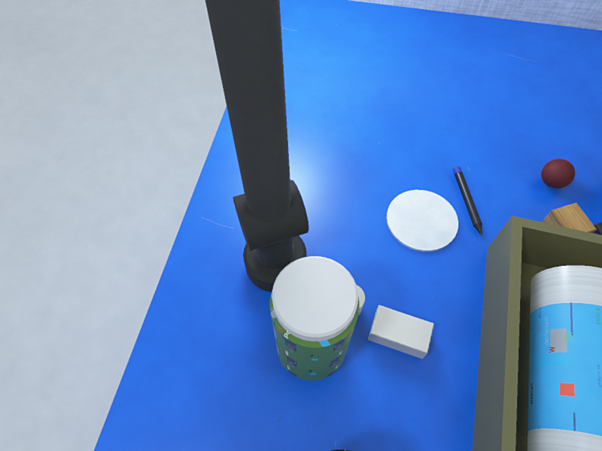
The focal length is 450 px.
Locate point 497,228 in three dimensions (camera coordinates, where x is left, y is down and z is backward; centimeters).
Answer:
(-24.5, 0.3, -56.4)

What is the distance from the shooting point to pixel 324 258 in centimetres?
37.5

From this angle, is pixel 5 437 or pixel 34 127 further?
pixel 34 127

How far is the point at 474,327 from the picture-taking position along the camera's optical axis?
0.501 metres

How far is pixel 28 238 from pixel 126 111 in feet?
1.666

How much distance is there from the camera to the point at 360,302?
483 millimetres

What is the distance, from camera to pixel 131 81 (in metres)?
1.565

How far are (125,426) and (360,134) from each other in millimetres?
460

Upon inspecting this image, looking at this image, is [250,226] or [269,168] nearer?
[269,168]

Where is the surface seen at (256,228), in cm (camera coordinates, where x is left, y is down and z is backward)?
(4.1, 0.3, -41.2)

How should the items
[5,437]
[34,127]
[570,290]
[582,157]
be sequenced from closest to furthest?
[570,290] → [582,157] → [5,437] → [34,127]

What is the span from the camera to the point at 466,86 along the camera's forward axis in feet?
2.262

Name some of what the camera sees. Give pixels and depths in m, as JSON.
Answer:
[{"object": "ball", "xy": [557, 173], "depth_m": 0.566}, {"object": "box", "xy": [401, 331], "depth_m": 0.474}, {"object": "coaster", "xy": [422, 220], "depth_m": 0.565}, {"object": "jar", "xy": [314, 316], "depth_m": 0.350}]

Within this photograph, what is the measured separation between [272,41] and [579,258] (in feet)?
1.390

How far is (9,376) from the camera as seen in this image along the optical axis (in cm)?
106.7

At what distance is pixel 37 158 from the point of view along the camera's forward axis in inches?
54.89

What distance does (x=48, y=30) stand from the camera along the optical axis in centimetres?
170.3

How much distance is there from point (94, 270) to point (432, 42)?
0.986 metres
